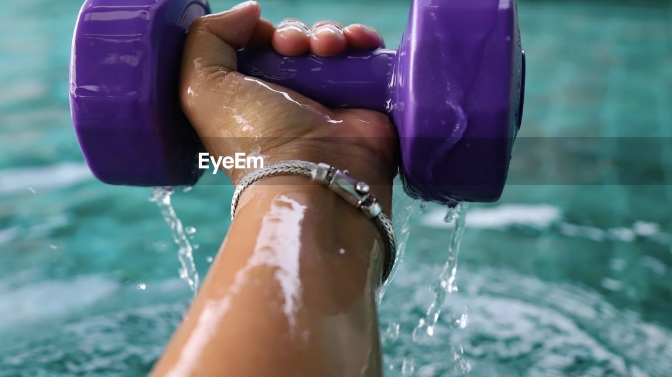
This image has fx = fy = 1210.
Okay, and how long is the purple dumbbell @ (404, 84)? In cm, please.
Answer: about 19 cm
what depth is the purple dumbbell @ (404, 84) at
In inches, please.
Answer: about 19 in
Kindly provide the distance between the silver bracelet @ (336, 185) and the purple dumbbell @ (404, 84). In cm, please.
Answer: about 5 cm
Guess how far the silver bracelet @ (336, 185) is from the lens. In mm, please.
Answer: about 460 mm
